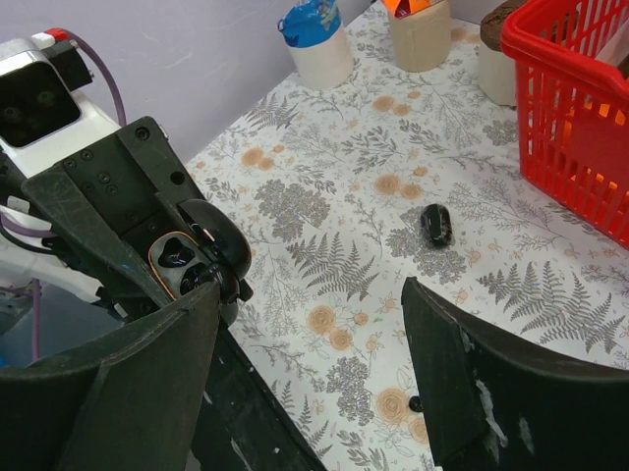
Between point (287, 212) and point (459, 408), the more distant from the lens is point (287, 212).
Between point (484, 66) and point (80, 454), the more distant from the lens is point (484, 66).
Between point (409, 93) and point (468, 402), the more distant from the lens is point (409, 93).
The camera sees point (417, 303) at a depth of 127 millimeters.
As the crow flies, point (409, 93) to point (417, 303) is 650 millimeters.
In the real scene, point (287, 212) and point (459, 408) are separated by 577 millimeters, point to point.
